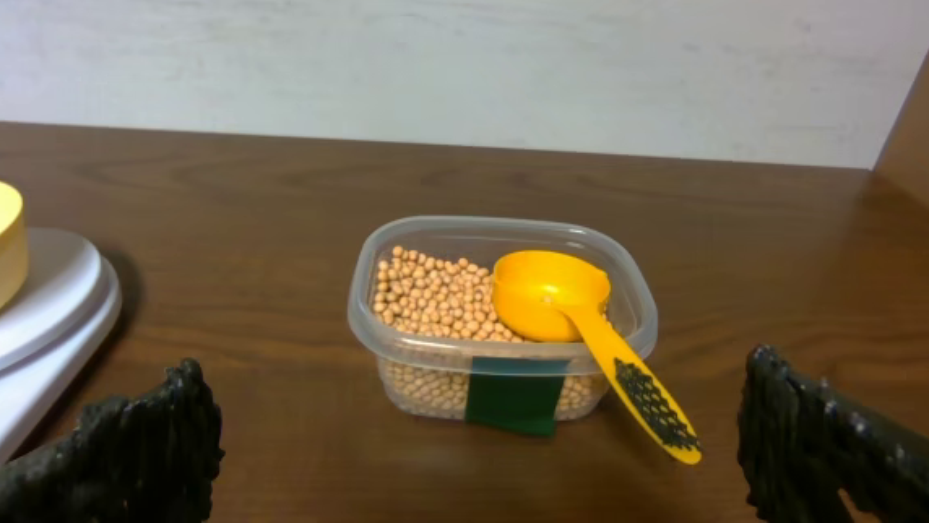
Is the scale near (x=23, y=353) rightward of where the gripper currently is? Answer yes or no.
No

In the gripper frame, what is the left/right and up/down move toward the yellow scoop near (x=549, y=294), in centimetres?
The gripper should go 4.2 centimetres to the right and 7.6 centimetres down.

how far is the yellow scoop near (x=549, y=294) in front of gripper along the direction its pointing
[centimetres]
Roughly 16.6 centimetres ahead of the tips.

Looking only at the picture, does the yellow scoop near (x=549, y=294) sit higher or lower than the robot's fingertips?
The yellow scoop near (x=549, y=294) is higher in the picture.

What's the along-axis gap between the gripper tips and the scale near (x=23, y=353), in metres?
I'd say 0.143 metres.

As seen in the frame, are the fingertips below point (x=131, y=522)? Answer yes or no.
No.

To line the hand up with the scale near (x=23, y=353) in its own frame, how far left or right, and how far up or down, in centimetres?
To line the gripper up with the scale near (x=23, y=353) in its own frame, it should move 22.8 centimetres to the left and 9.8 centimetres down.

